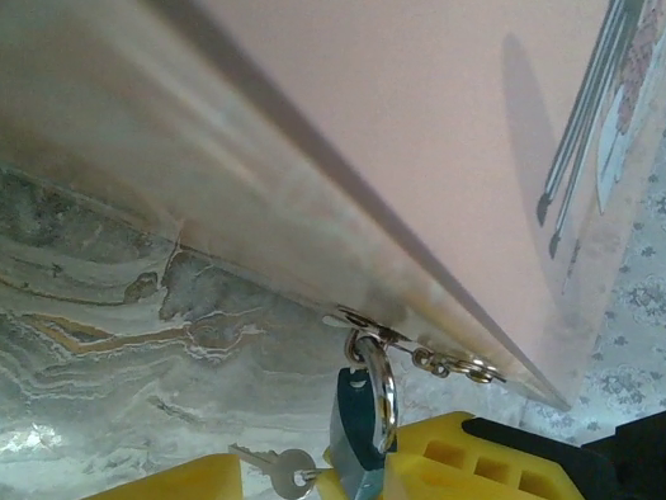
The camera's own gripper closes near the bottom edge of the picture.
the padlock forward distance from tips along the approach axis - 2 cm
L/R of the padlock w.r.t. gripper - Right
